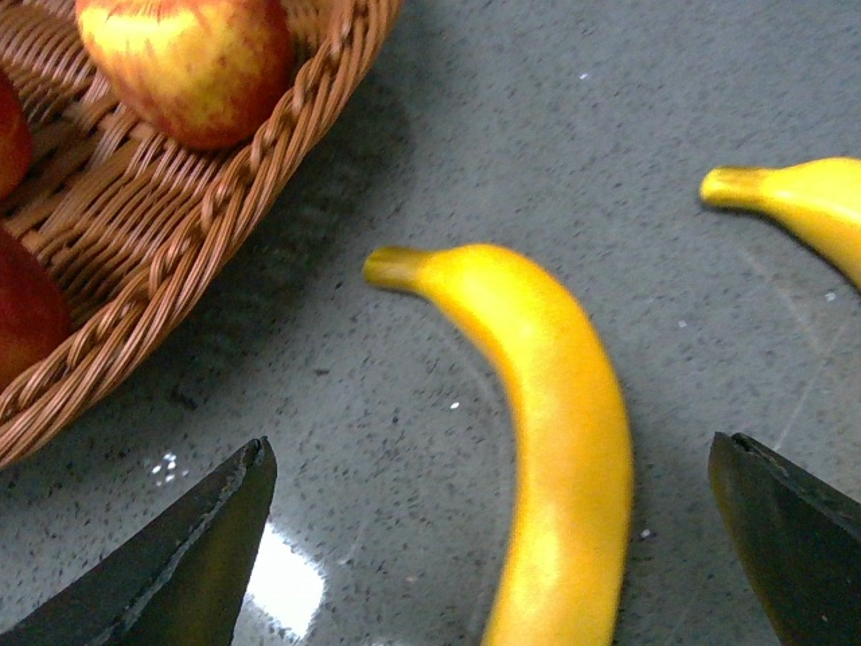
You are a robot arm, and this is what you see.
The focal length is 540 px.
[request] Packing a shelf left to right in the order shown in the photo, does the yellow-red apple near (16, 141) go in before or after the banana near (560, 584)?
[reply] before
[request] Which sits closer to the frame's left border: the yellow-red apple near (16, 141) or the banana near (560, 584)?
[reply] the yellow-red apple
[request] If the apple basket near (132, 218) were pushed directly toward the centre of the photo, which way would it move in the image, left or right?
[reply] right
